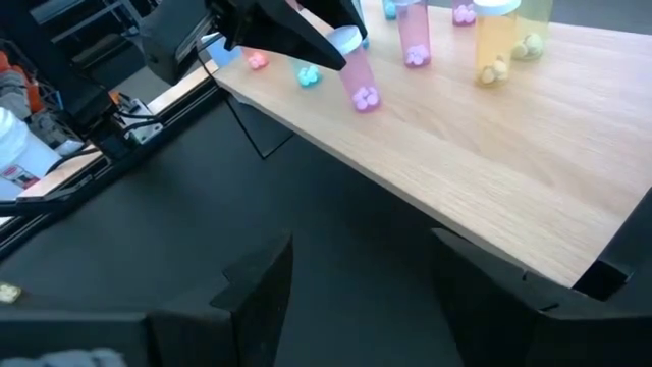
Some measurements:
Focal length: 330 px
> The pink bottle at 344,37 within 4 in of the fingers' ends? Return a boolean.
false
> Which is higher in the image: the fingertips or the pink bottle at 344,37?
In the image, the pink bottle at 344,37 appears higher than the fingertips.
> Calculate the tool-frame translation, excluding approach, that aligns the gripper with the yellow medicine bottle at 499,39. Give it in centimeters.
It's 10.1 cm to the right and 7.0 cm up.
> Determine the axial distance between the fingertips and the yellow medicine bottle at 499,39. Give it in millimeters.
It's 136 mm.
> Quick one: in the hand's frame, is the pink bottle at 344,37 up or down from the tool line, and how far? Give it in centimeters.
For the arm to point straight at the pink bottle at 344,37, its up/down shift in the gripper's own frame is 7.2 cm up.
